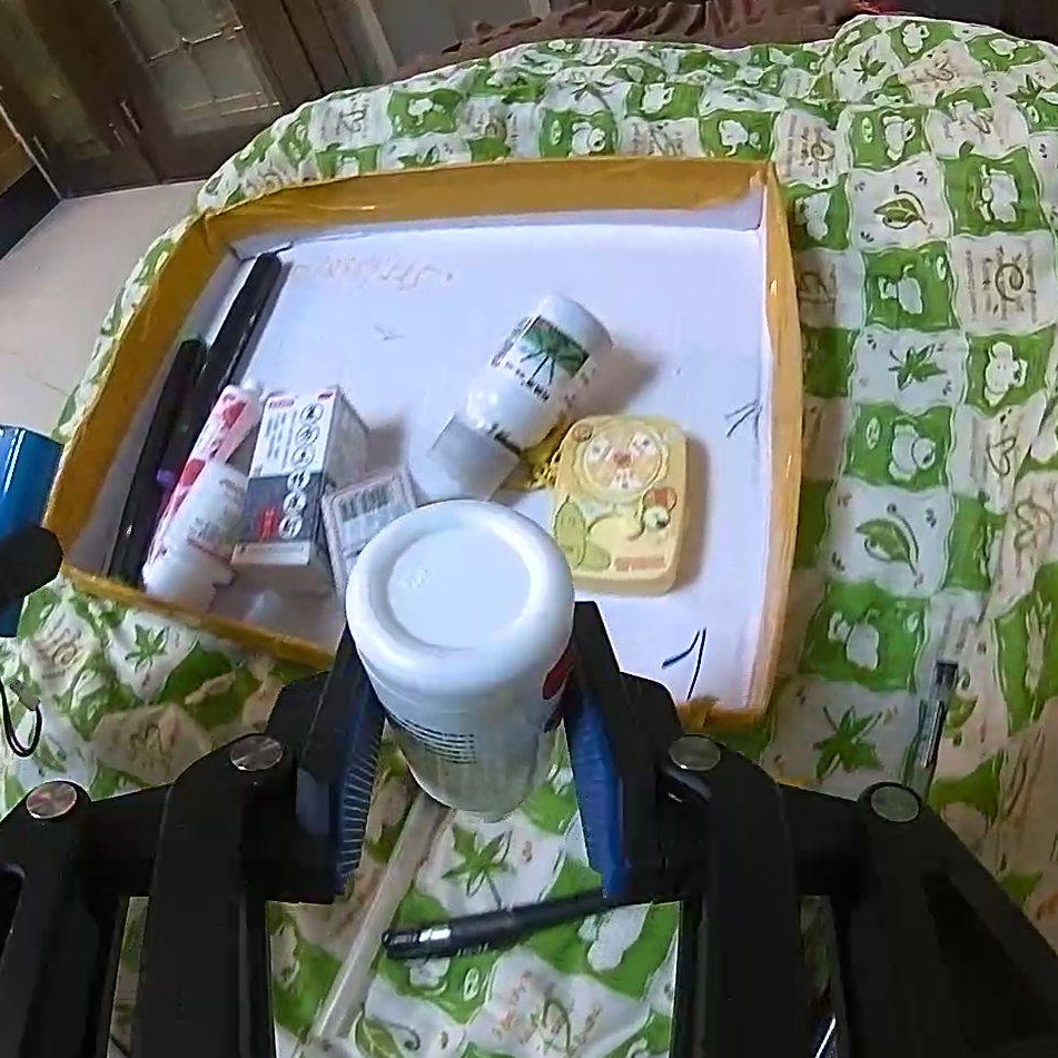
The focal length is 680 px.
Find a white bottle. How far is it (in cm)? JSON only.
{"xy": [543, 366], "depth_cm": 24.0}
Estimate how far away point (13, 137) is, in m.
2.092
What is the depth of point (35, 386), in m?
1.493
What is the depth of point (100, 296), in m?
1.637
